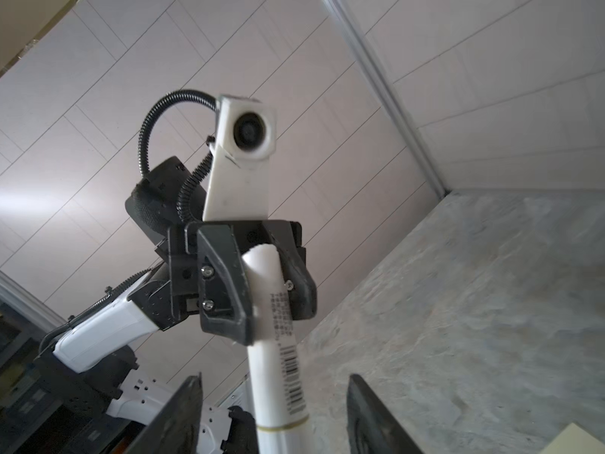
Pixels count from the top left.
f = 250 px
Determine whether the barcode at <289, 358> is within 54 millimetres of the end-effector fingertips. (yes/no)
yes

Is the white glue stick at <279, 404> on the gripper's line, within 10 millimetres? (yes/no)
no

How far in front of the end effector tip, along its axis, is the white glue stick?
7 millimetres

